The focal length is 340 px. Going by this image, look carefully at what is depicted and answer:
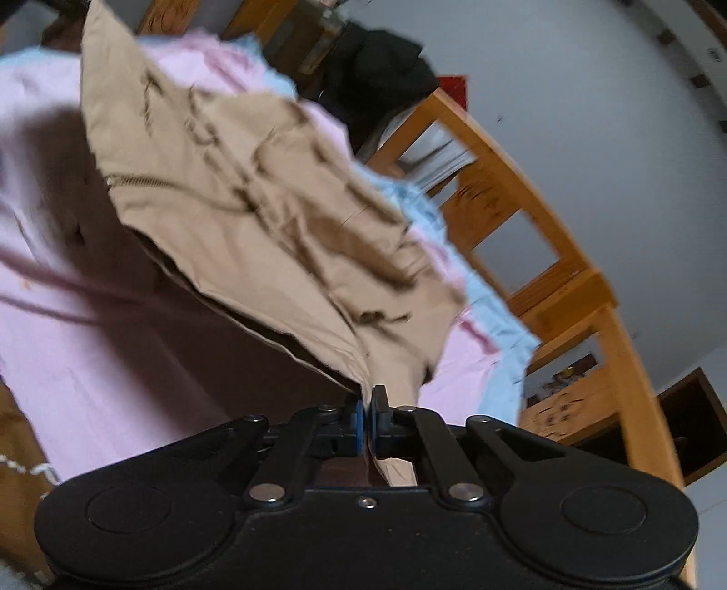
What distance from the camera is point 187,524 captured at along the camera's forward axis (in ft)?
0.138

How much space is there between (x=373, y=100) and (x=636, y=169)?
179.4cm

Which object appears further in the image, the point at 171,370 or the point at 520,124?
the point at 520,124

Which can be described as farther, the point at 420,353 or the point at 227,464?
the point at 420,353

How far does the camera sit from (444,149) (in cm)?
98.7

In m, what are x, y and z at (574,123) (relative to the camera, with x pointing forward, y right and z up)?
(1.580, 1.266, 1.164)

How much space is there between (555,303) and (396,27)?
88.24 inches

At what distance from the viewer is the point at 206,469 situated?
2.30 inches

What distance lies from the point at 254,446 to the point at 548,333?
27.93 inches

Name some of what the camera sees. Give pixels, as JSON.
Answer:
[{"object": "pink sheet", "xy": [68, 318]}, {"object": "jacket", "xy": [236, 195]}]

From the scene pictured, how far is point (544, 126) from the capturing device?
1.674m

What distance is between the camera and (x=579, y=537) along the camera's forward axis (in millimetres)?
39

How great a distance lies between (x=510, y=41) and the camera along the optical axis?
1.505 metres

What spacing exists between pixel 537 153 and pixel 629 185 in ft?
2.129

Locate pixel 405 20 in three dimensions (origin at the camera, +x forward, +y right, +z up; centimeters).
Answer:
(168.6, 25.1, 200.0)

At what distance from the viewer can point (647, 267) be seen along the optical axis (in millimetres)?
1683

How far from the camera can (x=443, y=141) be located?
975mm

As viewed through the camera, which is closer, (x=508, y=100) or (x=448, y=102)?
(x=448, y=102)
